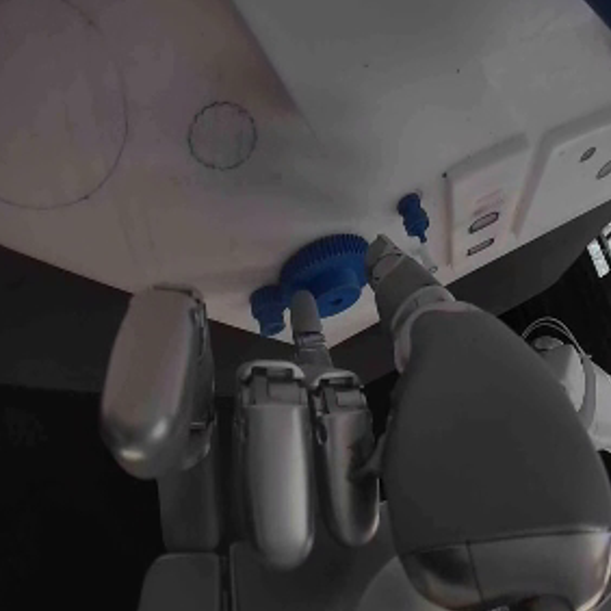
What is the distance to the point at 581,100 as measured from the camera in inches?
3.75

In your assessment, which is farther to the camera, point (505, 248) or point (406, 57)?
point (505, 248)

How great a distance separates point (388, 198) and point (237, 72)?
0.094 meters

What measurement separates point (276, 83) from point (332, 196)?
5.7cm

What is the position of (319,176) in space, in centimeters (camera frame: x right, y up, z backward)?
(0.5, 4.4, -12.1)

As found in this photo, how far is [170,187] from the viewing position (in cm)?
10.2

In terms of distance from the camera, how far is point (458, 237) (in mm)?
181

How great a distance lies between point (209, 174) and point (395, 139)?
0.246ft

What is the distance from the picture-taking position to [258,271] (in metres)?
0.166

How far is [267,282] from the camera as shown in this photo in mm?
178

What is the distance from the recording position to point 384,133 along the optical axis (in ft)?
0.356

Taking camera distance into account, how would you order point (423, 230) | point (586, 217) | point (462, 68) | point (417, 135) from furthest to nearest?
1. point (586, 217)
2. point (423, 230)
3. point (417, 135)
4. point (462, 68)

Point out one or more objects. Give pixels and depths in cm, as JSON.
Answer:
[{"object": "gear", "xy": [310, 278], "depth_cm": 16.6}]

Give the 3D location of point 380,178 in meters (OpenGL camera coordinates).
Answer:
(0.034, 0.049, -0.131)

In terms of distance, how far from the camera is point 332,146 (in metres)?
0.109

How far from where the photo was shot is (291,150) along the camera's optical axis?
107mm

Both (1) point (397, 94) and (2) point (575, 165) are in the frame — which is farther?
(2) point (575, 165)
